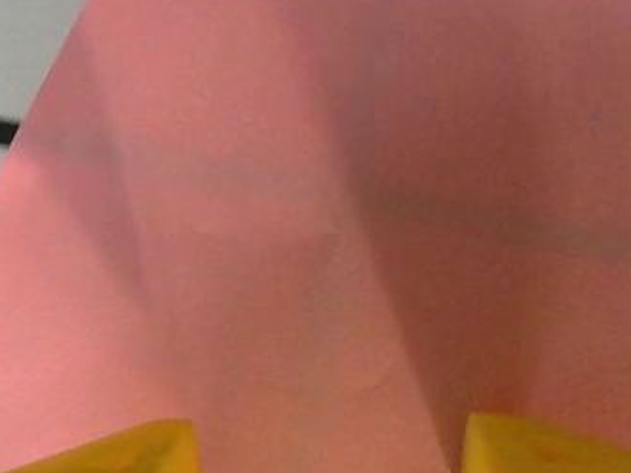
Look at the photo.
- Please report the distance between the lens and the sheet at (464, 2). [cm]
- 8.8 centimeters.
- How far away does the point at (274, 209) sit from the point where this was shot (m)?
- 0.097 meters.
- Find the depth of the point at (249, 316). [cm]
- 9.9 centimeters.
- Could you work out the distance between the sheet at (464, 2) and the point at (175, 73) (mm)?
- 38 millimeters.
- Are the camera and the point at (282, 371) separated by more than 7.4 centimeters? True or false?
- True.
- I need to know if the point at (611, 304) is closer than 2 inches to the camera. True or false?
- False.
